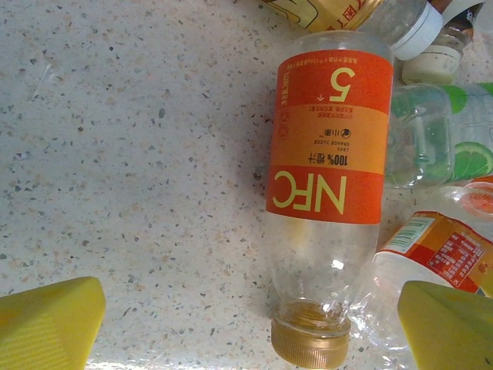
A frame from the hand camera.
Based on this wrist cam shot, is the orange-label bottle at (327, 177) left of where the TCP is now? Nope.
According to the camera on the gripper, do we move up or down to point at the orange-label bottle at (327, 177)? The answer is up.
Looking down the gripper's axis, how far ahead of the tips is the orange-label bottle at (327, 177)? The orange-label bottle at (327, 177) is 5.0 cm ahead.
